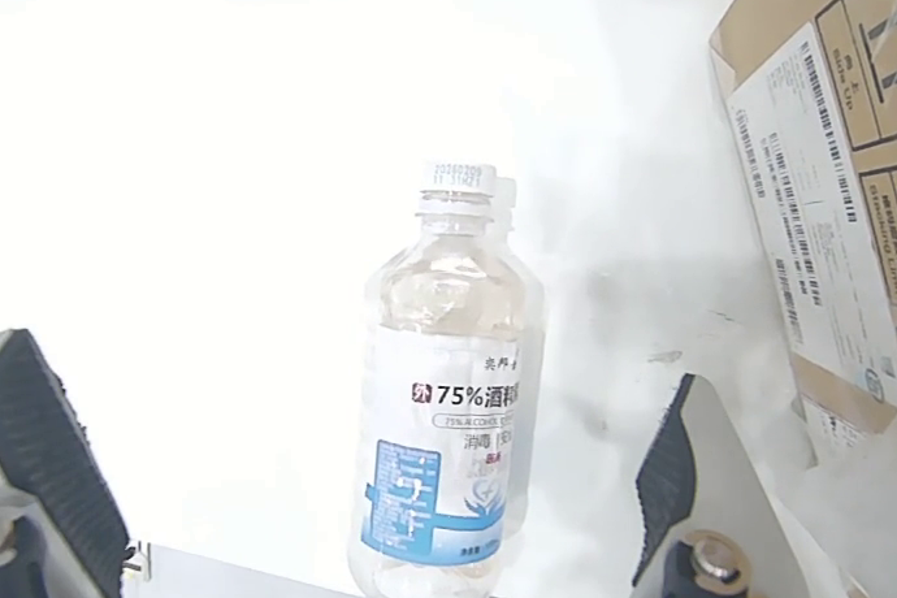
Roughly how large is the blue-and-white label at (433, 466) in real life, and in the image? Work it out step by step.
Real size ~ 8.8 cm
Edge pixels: (425, 563), (446, 337)
Size in pixels = sqrt((446 - 425)**2 + (563 - 337)**2) = 227 px
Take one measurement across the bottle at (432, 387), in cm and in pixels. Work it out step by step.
Real size ~ 5.8 cm
Edge pixels: (365, 382), (518, 394)
Size in pixels = sqrt((518 - 365)**2 + (394 - 382)**2) = 153 px
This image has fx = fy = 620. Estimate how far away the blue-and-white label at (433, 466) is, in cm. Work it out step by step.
Distance = focal length * real size / size in pixels = 620 * 8.8 / 227 = 24.0 cm
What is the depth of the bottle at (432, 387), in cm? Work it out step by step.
Distance = focal length * real size / size in pixels = 620 * 5.8 / 153 = 23.5 cm
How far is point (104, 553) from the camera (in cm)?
10.4
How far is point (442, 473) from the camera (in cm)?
23.3
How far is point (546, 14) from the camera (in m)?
0.253
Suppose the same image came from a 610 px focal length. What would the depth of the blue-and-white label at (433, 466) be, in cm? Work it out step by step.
Distance = focal length * real size / size in pixels = 610 * 8.8 / 227 = 23.6 cm
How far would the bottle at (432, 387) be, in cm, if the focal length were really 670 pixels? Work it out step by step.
Distance = focal length * real size / size in pixels = 670 * 5.8 / 153 = 25.4 cm
